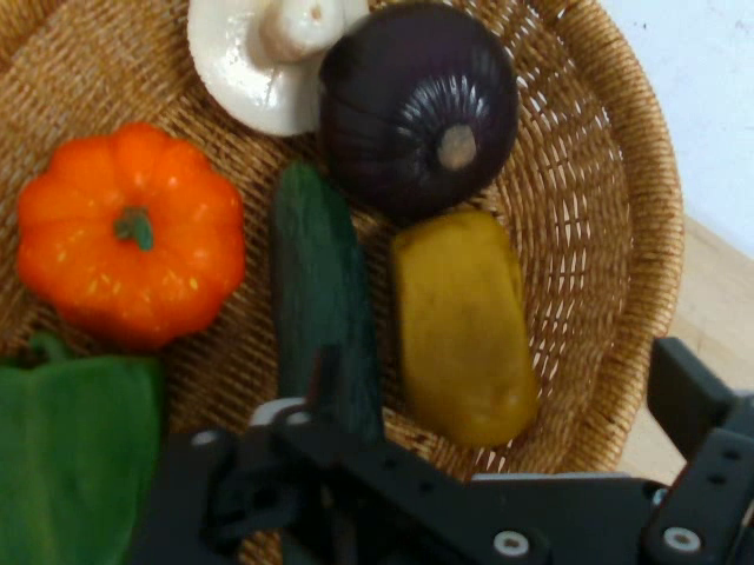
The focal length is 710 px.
Say the depth of the orange pumpkin at (x=131, y=234).
A. 0.063 m
B. 0.126 m
C. 0.501 m
D. 0.251 m
D
need width of the orange pumpkin at (x=131, y=234)
A. 0.026 m
B. 0.045 m
C. 0.078 m
C
The cutting board at (x=695, y=294) is how far from the camera?
A. 0.730 m
B. 3.357 m
C. 1.566 m
D. 0.340 m
D
Depth comparison between the yellow vegetable at (x=460, y=330) and the green pepper at (x=71, y=458): which is farther?
A. the yellow vegetable
B. the green pepper
A
